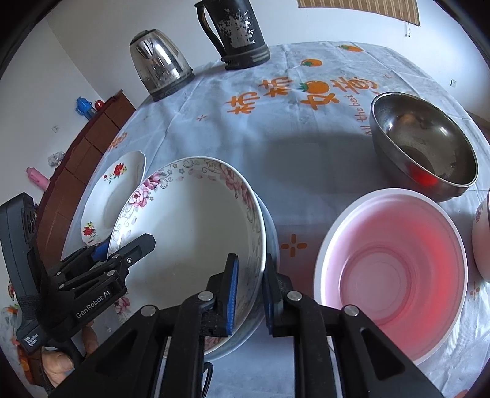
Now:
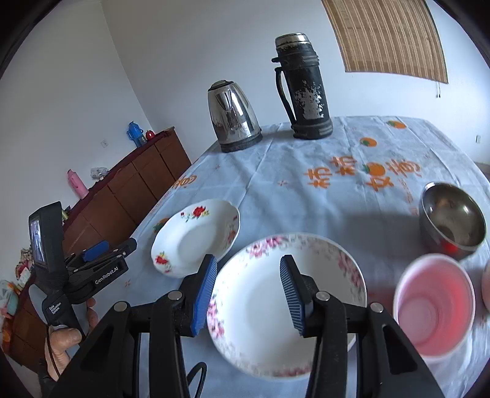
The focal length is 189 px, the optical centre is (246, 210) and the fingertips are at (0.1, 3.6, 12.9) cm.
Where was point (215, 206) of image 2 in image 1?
[131, 159]
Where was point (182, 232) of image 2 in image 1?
[107, 195]
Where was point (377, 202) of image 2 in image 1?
[314, 121]
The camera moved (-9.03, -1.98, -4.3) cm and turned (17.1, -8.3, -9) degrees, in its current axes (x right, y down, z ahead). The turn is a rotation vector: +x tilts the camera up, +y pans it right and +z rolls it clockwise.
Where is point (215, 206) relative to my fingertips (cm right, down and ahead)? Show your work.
In image 1: (131, 159)
Lens distortion: too large to triangulate
Depth by eye ≈ 36.7 cm
Right of the camera = (x - centre x) * depth / focal length = (215 - 246) * 36.7 / 189 = -6.0 cm
Down from the camera = (y - centre y) * depth / focal length = (206 - 210) * 36.7 / 189 = -0.8 cm
From the fingertips = (right, down, depth) - fingertips = (-6.0, -0.8, 36.7) - (0.1, 3.6, 12.9) = (-6.1, -4.4, 23.8) cm
Between the fingers? no
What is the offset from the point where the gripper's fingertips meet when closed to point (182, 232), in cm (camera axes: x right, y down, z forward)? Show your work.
In image 1: (107, 195)
Lens distortion: too large to triangulate
Depth by eye ≈ 36.4 cm
Right of the camera ≈ -12.9 cm
Down from the camera ≈ 4.3 cm
From the fingertips = (right, down, depth) - fingertips = (-12.9, 4.3, 36.4) - (0.1, 3.6, 12.9) = (-13.0, 0.7, 23.5) cm
Between the fingers? no
